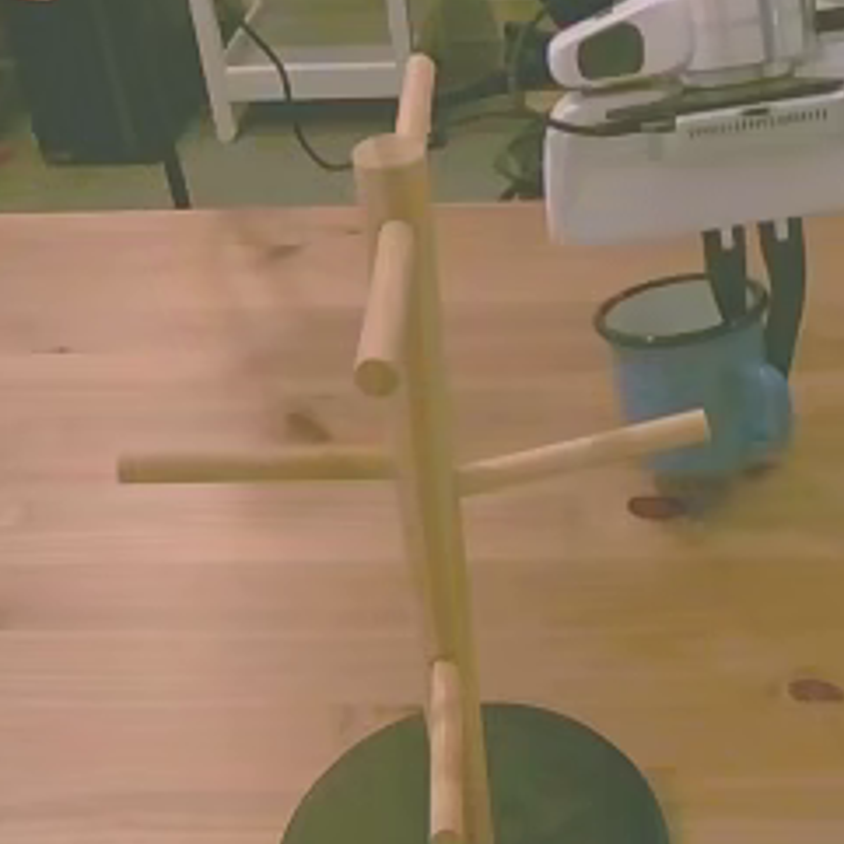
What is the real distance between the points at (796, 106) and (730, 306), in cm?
10.5
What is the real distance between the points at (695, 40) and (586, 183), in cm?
8.9
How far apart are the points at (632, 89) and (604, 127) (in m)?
0.027
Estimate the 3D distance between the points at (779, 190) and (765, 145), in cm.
2.4
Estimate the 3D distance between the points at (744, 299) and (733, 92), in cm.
10.9
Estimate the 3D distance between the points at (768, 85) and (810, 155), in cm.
4.3
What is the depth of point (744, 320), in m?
0.700
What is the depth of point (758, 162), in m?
0.671
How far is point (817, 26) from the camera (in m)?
0.663
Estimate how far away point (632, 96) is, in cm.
65.1
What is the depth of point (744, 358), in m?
0.706
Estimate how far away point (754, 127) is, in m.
0.669
